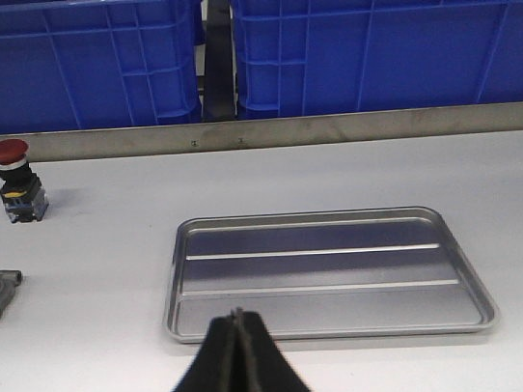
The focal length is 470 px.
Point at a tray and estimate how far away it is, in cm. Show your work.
Pixel: (369, 272)
Endpoints: (171, 281), (471, 268)
Apparent span = sqrt((471 - 171)^2 + (281 - 268)^2) = 300 px
Actual span: about 23.2 cm
Depth = focal length * actual span / apparent span = 470 * 23.2 / 300 = 36.3 cm
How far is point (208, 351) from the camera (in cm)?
9.4
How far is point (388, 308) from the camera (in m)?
0.342
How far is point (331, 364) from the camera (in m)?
0.309
